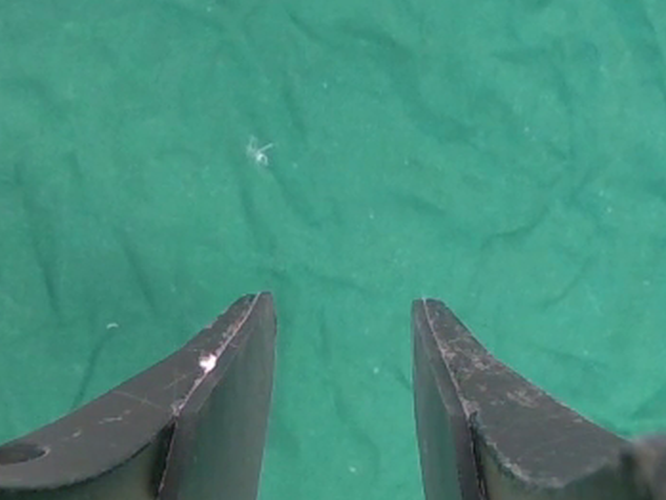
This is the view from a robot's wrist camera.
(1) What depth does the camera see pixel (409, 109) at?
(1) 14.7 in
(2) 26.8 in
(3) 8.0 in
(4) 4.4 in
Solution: 1
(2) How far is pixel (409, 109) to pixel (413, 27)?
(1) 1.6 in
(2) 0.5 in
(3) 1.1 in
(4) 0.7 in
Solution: 1
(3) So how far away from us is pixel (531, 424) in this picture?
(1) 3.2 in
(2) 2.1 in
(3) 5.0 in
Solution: 1
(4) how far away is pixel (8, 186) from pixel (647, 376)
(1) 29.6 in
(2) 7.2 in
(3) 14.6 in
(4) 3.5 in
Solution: 3
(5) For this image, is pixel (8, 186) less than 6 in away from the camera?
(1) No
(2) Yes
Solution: 1
